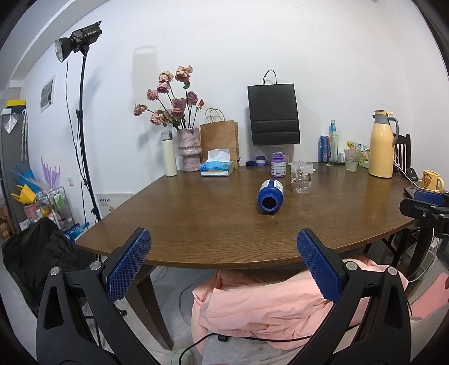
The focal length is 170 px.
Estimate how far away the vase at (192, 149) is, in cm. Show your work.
True size ≈ 12.2 cm
Edges: (179, 151), (201, 148)
Size in pixels = √((201 - 179)² + (151 - 148)²) = 22 px
Distance from the camera = focal length × true size / size in pixels = 170 × 12.2 / 22 = 94.3 cm
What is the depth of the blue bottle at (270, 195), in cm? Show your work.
True size ≈ 6.0 cm
Edges: (257, 195), (283, 195)
Size in pixels = 283 - 257 = 26 px
Distance from the camera = focal length × true size / size in pixels = 170 × 6.0 / 26 = 39.2 cm
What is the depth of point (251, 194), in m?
0.541
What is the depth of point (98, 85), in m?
0.930
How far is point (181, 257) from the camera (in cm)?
26.7
